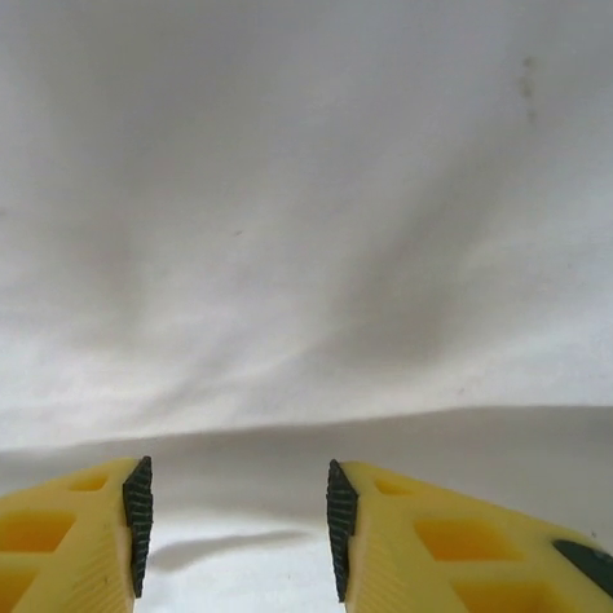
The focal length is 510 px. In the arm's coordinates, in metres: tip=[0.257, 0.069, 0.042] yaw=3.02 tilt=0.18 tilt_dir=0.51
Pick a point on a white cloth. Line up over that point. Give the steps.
White cloth: pixel (140, 221)
Going straight down, the gripper lands at: (259, 380)
Offset right in the picture ≈ -0.024 m
Offset up in the picture ≈ 0.039 m
Picture right, in the arm's axes = (cos(yaw), sin(yaw)) = (cos(3.02), sin(3.02)) = (-0.993, 0.121)
Picture up, in the arm's axes = (-sin(yaw), cos(yaw)) = (-0.121, -0.993)
Move = offset right * picture right + offset up * picture up = -0.024 * (-0.993, 0.121) + 0.039 * (-0.121, -0.993) = (0.019, -0.042) m
Target = tip + move = (0.257, 0.069) + (0.019, -0.042) = (0.276, 0.027) m
Distance to move = sqrt(0.019^2 + (-0.042)^2) = 0.046 m
Lined up to begin with (within 0.02 m)? 0.046 >= 0.02, so no
